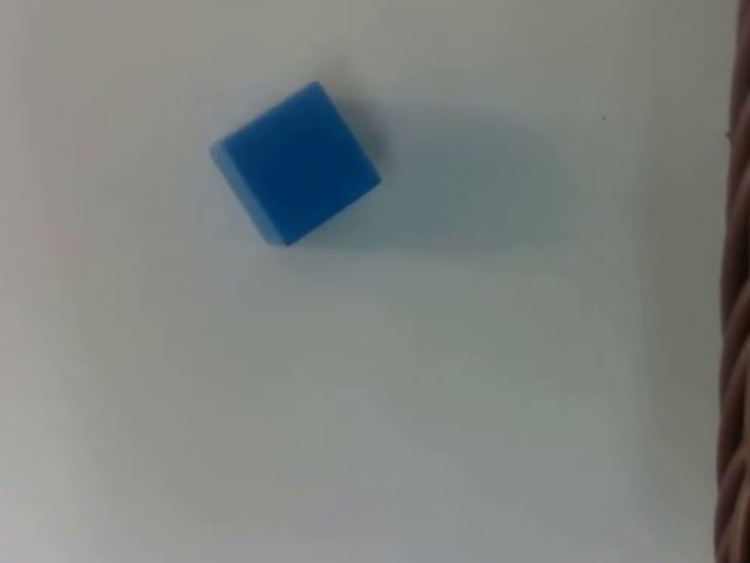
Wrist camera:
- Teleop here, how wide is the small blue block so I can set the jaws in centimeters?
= 3.4
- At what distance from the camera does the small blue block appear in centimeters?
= 24.1
